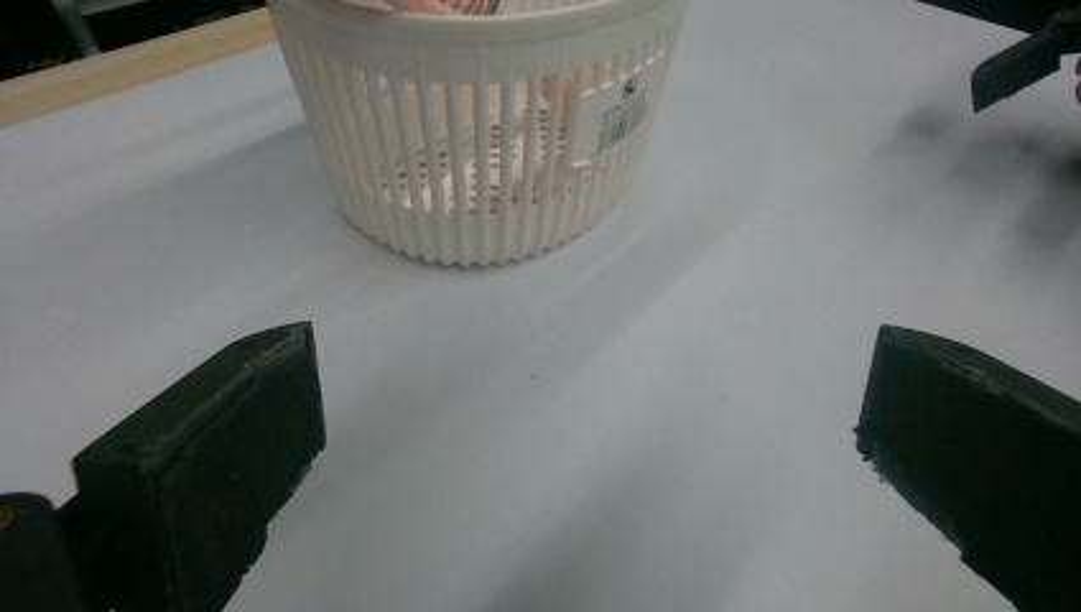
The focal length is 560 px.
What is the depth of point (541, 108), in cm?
18.6
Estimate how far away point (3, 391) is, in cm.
18.1
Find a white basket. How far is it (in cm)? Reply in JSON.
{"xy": [478, 172], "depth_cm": 18.6}
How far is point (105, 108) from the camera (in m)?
0.283
